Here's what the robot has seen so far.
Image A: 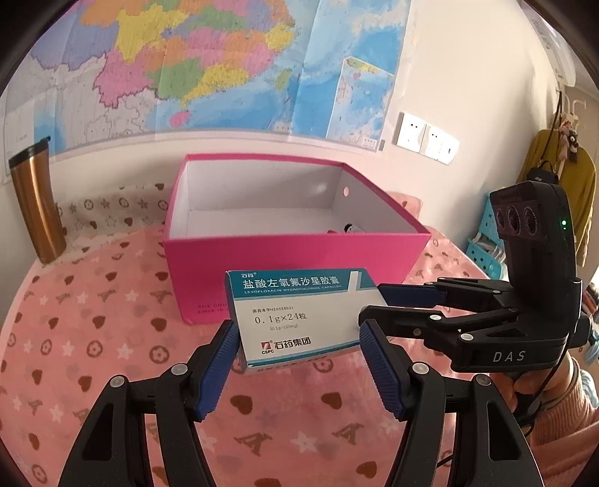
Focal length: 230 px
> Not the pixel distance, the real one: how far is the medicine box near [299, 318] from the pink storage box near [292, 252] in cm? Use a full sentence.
The real-world distance between the medicine box near [299, 318] and the pink storage box near [292, 252] is approximately 7.7 centimeters.
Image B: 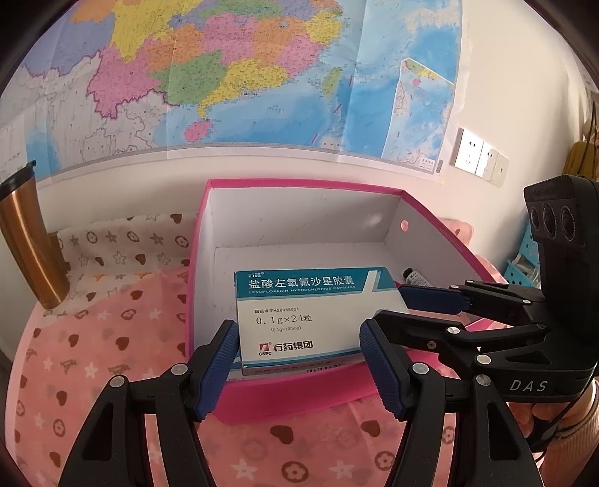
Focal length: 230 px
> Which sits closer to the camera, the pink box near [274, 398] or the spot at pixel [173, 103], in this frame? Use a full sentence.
Of the pink box near [274, 398] and the spot at pixel [173, 103], nearest the camera position is the pink box near [274, 398].
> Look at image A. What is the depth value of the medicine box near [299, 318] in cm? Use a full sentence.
The medicine box near [299, 318] is at a depth of 12.9 centimeters.
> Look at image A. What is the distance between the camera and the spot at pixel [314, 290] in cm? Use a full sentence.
The camera is separated from the spot at pixel [314, 290] by 14.5 centimeters.
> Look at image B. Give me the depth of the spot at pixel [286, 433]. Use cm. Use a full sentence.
The z-distance from the camera to the spot at pixel [286, 433] is 15.5 centimeters.
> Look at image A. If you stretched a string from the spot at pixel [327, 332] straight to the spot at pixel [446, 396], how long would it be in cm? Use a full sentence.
The spot at pixel [446, 396] lies at a distance from the spot at pixel [327, 332] of about 7.8 centimeters.
